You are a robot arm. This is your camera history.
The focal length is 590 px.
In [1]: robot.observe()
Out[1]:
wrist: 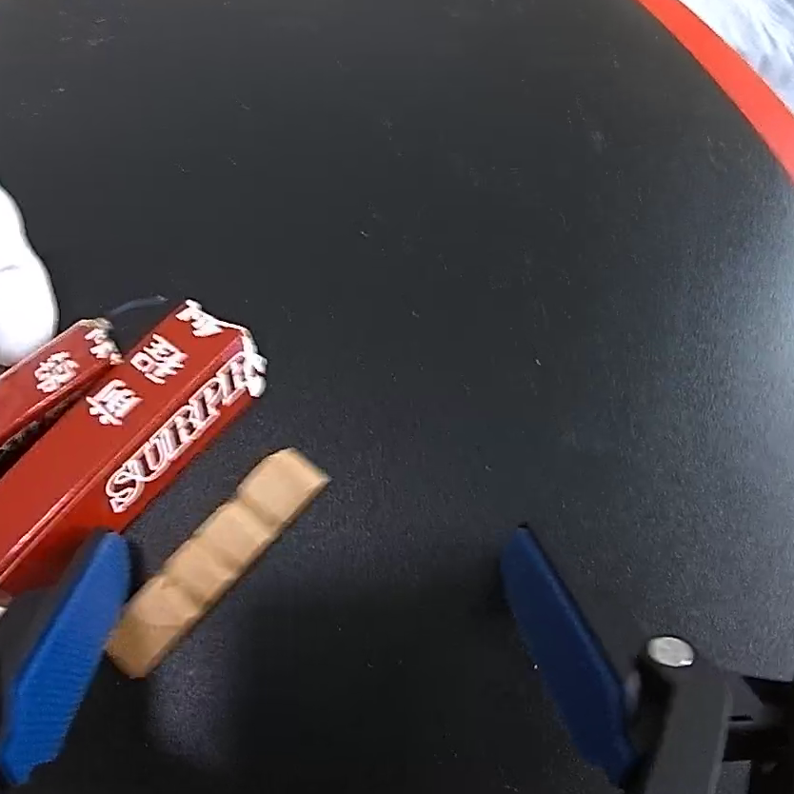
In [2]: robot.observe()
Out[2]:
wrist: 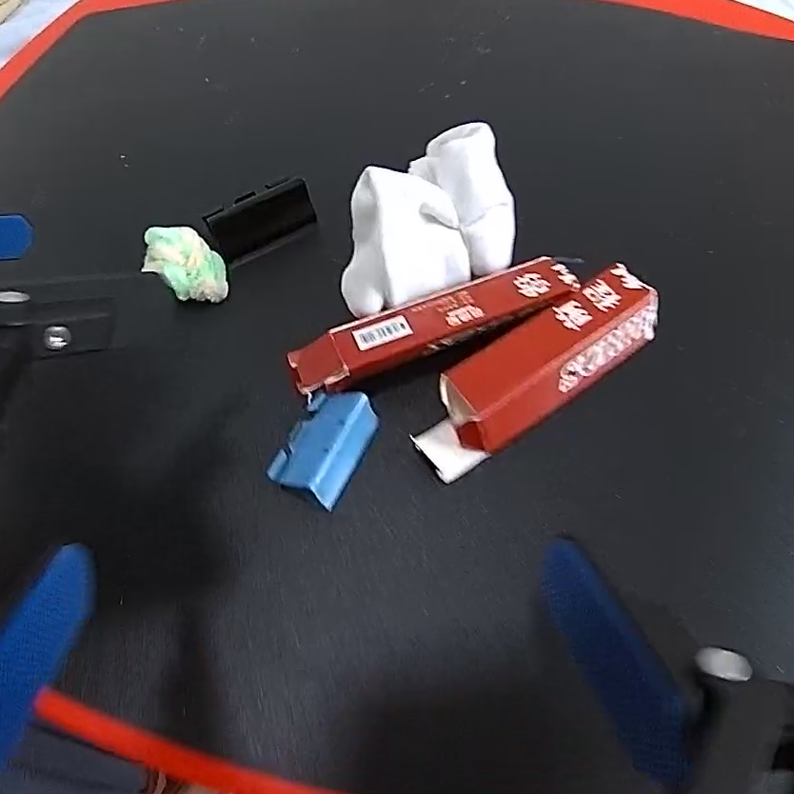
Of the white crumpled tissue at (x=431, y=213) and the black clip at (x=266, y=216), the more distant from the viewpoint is the black clip.
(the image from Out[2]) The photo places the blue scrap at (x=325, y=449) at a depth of 6.3 inches.
